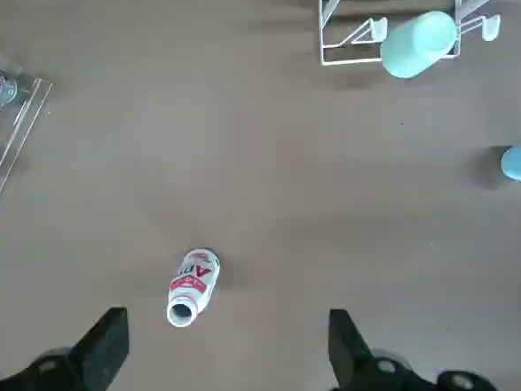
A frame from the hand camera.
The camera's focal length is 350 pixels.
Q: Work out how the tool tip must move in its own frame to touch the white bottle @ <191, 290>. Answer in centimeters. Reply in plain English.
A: In the end effector's own frame, reaching the white bottle @ <191, 290> takes a move of 7.7 centimetres left, 11.0 centimetres down and 30.4 centimetres forward.
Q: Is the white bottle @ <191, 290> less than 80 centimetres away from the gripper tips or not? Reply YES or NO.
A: YES
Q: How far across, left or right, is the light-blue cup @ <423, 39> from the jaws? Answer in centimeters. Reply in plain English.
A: The off-center distance of the light-blue cup @ <423, 39> from the gripper centerline is 22.0 centimetres right.
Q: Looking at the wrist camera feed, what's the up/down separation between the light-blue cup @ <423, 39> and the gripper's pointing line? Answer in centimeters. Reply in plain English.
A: The vertical component of the light-blue cup @ <423, 39>'s offset from the gripper axis, in the wrist image, is 21.7 centimetres up.
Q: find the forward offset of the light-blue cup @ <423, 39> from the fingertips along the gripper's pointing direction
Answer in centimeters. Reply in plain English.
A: In the gripper's forward direction, the gap from the tips to the light-blue cup @ <423, 39> measures 30.2 centimetres.
